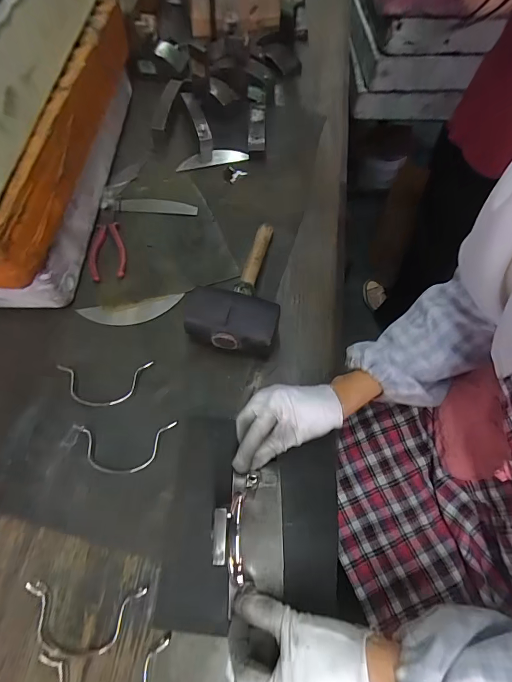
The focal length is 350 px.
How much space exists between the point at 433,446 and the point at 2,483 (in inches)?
20.19

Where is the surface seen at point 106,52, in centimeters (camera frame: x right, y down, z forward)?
(-23.6, -45.6, 55.9)

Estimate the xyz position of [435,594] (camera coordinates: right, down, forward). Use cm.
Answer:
(20.2, 28.4, 39.7)

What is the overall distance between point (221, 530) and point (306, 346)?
0.271m

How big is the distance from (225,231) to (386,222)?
87.5 cm

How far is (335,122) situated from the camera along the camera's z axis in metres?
0.714

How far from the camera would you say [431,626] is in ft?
0.928

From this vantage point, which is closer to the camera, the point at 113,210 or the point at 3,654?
the point at 3,654

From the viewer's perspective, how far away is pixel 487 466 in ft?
1.233

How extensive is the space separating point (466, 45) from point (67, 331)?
47.02 inches

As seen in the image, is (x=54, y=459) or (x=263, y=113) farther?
(x=263, y=113)

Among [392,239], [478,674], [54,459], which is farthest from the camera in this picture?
[392,239]

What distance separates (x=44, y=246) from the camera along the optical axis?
432mm

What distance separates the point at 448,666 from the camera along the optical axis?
0.257 metres

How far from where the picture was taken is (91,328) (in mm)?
494

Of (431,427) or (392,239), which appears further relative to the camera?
(392,239)

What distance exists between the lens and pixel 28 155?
1.314ft

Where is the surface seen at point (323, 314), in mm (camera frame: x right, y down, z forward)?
(100, -40, 522)

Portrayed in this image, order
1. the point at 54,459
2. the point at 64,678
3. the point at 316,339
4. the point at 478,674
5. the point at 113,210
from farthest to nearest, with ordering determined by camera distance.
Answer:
the point at 113,210
the point at 316,339
the point at 54,459
the point at 64,678
the point at 478,674

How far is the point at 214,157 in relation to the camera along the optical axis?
655 mm

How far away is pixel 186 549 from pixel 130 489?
91mm

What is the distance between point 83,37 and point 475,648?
2.741 feet

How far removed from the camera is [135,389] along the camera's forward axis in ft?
1.472
